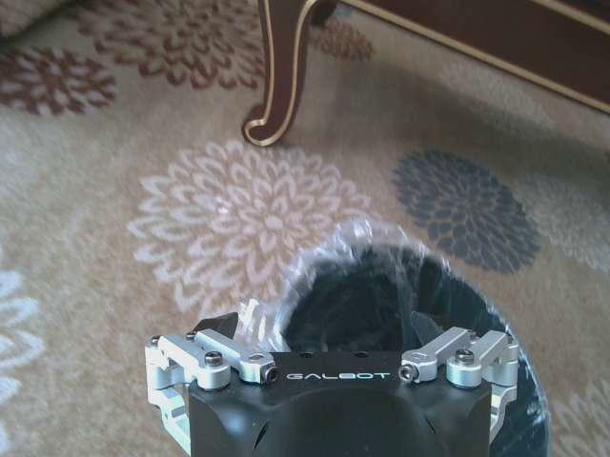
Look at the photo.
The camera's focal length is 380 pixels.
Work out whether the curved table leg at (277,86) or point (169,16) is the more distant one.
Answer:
Point (169,16)
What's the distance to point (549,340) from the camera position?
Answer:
692 mm
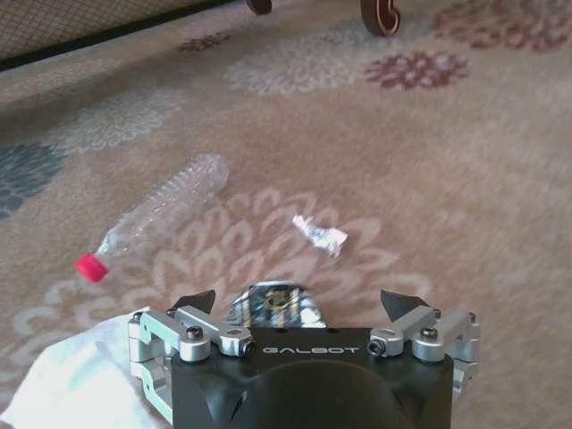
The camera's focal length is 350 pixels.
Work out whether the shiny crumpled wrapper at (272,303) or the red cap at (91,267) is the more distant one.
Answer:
The red cap
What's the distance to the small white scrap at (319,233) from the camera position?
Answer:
404 mm
